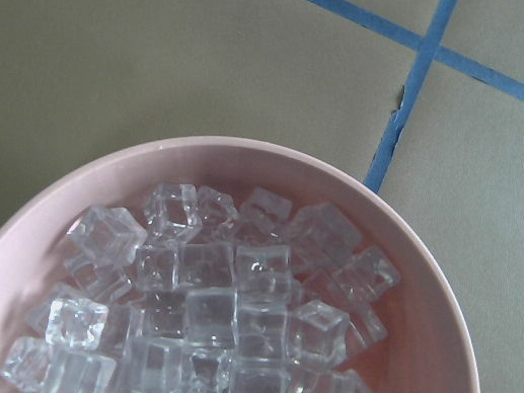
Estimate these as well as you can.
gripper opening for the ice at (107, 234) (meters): 0.03
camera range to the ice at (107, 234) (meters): 0.21
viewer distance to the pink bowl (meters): 0.20
